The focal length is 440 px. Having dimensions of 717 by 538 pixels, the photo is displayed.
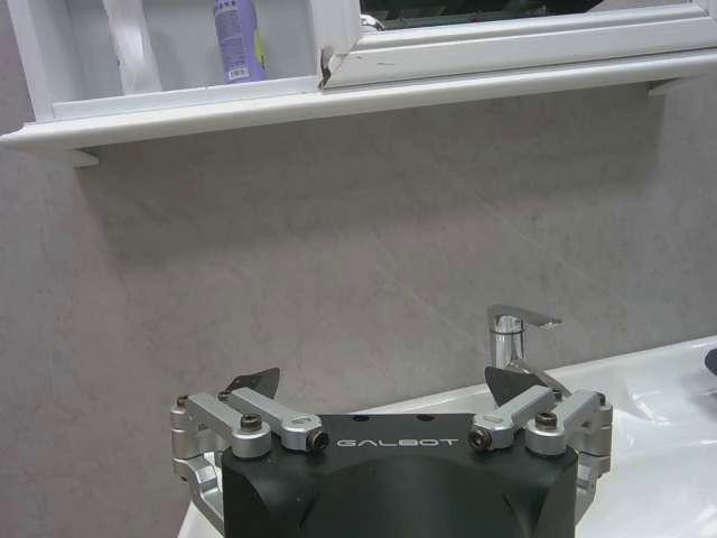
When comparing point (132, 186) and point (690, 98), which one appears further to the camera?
point (690, 98)

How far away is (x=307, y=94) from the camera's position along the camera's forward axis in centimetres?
43.0

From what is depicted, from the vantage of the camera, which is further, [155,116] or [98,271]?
[98,271]

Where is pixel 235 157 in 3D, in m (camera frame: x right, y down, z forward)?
(-0.151, -0.142, 0.534)

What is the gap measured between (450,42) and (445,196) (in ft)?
0.627

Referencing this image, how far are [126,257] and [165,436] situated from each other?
0.761 feet

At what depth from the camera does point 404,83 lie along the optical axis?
1.459 ft

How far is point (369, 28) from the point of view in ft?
1.459

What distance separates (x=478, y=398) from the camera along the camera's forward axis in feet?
1.944

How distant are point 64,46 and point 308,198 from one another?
0.981 ft

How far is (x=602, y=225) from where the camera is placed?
0.621 metres

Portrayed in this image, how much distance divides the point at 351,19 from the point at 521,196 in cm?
31.7

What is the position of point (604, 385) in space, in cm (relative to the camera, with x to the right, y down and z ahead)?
(34.4, 15.5, 61.6)

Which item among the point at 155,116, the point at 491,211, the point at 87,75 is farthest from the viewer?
the point at 491,211

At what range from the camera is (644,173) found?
2.043ft

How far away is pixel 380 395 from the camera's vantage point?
0.595 metres

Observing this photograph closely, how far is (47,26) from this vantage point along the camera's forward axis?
0.427 metres

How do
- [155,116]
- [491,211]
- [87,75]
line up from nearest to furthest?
1. [155,116]
2. [87,75]
3. [491,211]

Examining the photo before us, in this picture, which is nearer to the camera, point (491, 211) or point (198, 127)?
point (198, 127)

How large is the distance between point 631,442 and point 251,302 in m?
0.509

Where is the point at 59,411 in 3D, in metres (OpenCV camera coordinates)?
(-0.367, 0.168, 0.534)

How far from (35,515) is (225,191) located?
465 millimetres

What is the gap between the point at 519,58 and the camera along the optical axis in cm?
45.9
